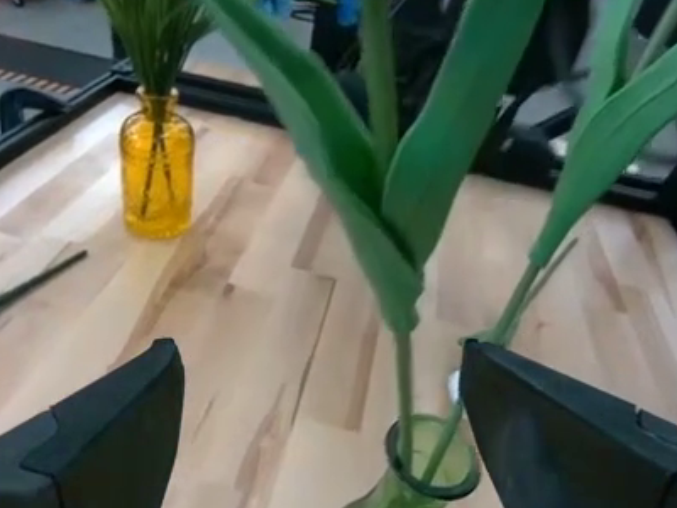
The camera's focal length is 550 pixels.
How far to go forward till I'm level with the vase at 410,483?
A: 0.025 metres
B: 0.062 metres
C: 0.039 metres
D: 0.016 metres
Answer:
B
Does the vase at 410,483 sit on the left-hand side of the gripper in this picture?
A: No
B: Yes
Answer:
A
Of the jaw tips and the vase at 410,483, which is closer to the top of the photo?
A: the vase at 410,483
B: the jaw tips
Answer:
B
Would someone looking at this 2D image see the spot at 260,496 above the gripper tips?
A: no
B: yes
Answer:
A
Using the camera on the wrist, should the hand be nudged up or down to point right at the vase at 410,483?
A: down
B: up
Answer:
A
